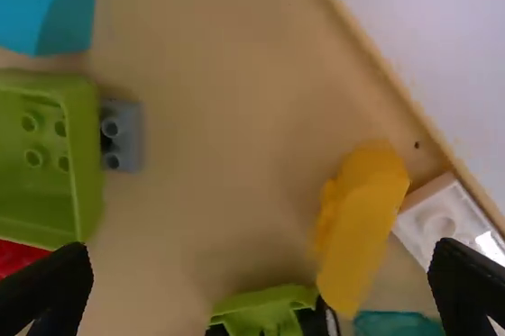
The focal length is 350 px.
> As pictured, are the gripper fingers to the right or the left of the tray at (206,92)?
Right
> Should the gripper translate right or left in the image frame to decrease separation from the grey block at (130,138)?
Left
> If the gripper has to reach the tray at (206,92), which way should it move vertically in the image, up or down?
Up
